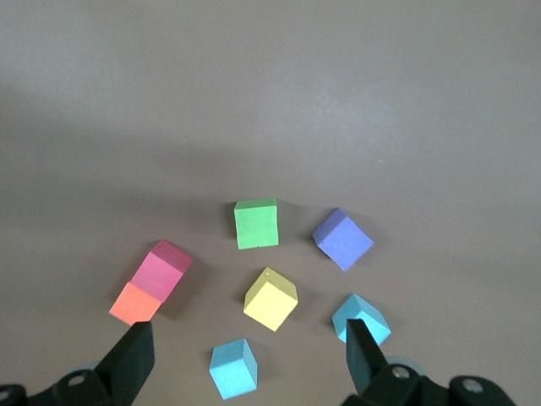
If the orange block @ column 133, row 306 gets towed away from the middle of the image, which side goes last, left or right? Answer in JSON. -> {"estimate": "right"}
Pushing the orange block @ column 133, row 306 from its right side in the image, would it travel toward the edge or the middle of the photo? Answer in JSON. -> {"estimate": "the edge"}
